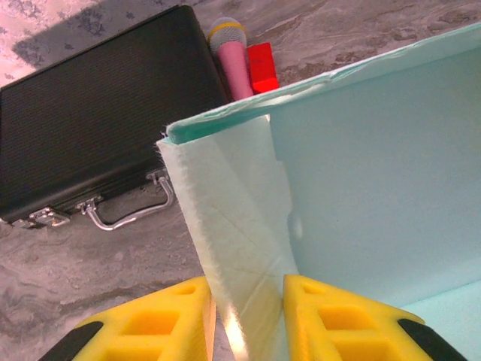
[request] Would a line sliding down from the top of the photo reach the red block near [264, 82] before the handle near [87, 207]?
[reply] Yes.
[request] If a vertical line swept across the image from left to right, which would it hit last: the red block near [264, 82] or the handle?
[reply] The red block.
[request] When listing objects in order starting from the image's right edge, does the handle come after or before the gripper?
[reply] After.
